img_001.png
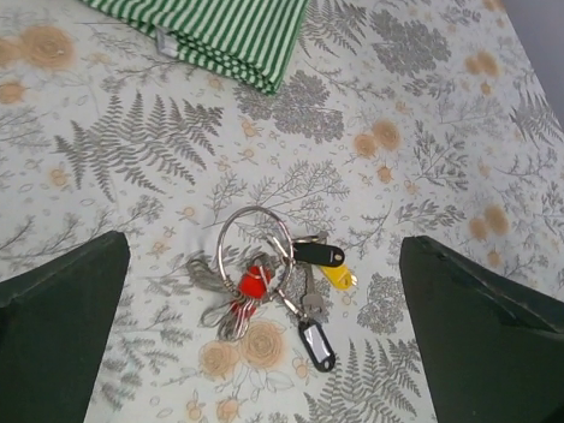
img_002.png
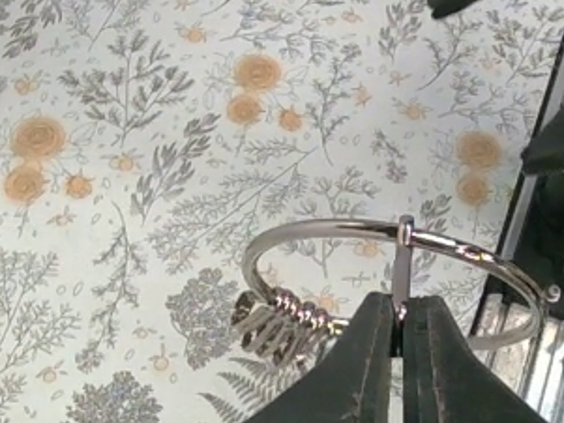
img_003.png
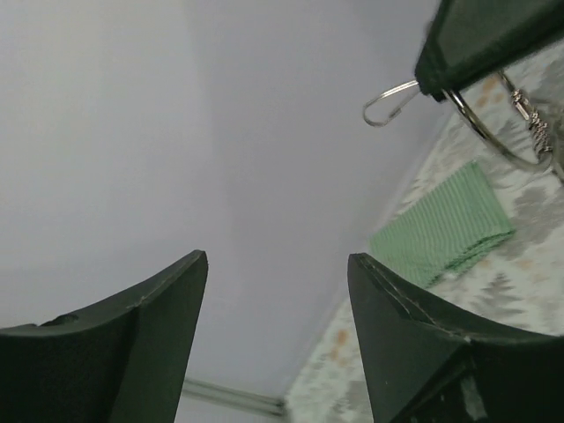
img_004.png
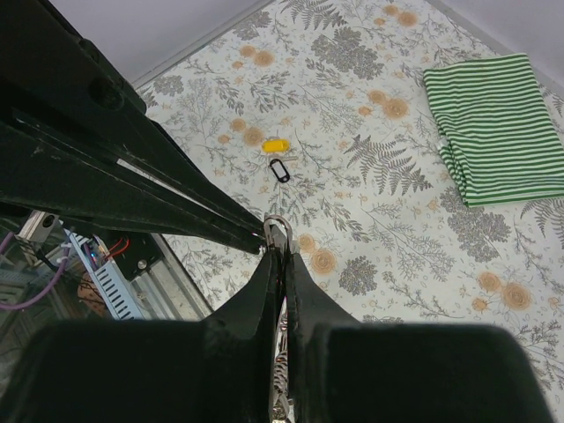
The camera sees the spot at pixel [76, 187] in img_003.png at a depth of 24.9 inches.
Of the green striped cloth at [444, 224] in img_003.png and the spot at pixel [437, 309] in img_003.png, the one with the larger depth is the green striped cloth at [444, 224] in img_003.png.
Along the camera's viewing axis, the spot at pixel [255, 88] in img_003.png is 26.0 inches out.
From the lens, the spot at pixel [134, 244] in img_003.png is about 27.0 inches away.
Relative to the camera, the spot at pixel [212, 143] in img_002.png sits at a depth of 24.1 inches.
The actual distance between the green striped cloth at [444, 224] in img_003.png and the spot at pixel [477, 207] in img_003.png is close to 2.7 inches.
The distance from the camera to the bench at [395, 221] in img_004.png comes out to 22.0 inches.
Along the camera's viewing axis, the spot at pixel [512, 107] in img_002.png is 25.1 inches out.
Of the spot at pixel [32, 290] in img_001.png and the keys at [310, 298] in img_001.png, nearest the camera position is the spot at pixel [32, 290] in img_001.png.
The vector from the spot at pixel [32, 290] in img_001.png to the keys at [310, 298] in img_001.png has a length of 13.8 inches.
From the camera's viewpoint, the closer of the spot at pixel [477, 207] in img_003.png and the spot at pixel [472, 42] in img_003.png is the spot at pixel [472, 42] in img_003.png.
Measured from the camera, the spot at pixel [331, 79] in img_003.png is 27.2 inches away.
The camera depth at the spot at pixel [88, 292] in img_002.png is 21.7 inches.
